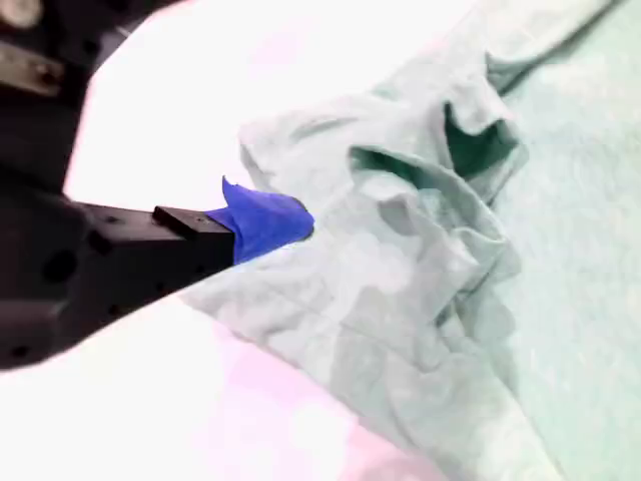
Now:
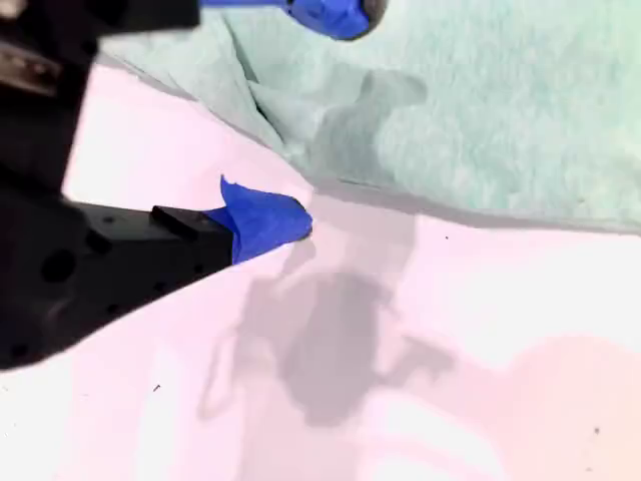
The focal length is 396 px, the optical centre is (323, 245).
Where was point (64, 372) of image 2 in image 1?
out of view
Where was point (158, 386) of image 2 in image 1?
out of view
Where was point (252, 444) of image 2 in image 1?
out of view
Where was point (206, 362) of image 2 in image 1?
out of view
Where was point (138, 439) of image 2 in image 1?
out of view
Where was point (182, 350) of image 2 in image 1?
out of view
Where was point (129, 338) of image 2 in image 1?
out of view
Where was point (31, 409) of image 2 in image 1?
out of view
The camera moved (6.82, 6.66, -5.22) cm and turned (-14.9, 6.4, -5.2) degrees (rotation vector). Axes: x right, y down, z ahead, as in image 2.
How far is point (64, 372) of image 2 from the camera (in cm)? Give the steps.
Same point in image 1: out of view, so can't triangulate
Estimated depth ≈ 19.9 cm
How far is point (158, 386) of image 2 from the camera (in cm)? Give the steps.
Same point in image 1: out of view, so can't triangulate
Estimated depth ≈ 16.4 cm
